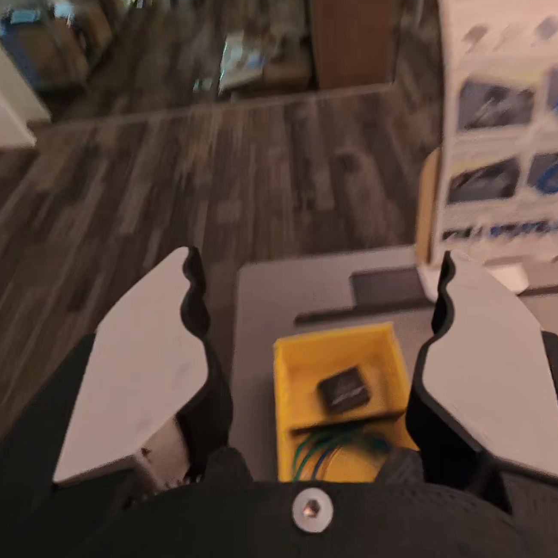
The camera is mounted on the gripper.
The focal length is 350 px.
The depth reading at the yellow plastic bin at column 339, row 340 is 0.627 metres.
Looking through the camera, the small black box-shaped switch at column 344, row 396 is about 0.621 metres away.
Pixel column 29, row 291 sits 1.969 metres from the camera.
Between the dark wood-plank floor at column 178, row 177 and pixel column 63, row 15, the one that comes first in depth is the dark wood-plank floor at column 178, row 177.
